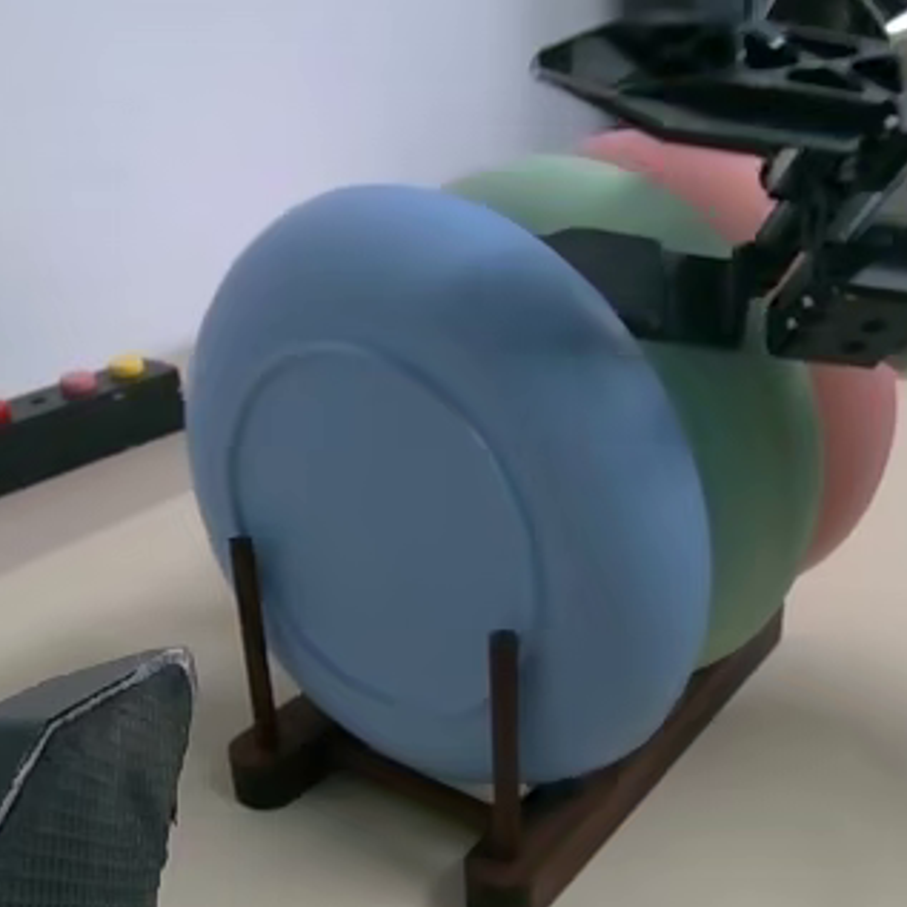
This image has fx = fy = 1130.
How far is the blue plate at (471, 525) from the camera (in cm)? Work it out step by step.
Real span ~ 17.3 cm
Endpoints: (290, 212), (609, 761)
Span in the image = sqrt((609 - 290)**2 + (761 - 212)**2) = 635 px
Depth = focal length * real span / span in the image = 1130 * 17.3 / 635 = 30.8 cm
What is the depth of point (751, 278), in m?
0.295
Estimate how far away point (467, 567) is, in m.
0.297
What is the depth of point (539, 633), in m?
0.295
